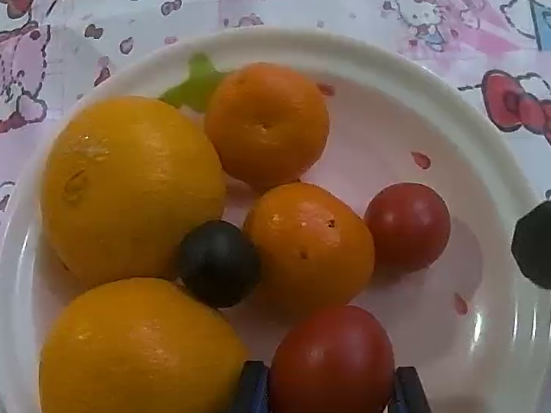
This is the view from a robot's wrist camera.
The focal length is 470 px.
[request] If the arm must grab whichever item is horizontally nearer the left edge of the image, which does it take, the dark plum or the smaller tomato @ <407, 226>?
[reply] the dark plum
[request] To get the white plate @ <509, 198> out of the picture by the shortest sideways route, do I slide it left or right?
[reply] right
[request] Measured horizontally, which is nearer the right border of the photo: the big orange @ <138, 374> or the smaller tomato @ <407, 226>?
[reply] the smaller tomato
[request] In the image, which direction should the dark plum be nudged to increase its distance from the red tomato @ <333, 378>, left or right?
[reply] left
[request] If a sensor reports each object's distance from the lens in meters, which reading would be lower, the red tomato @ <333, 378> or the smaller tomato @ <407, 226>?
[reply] the red tomato
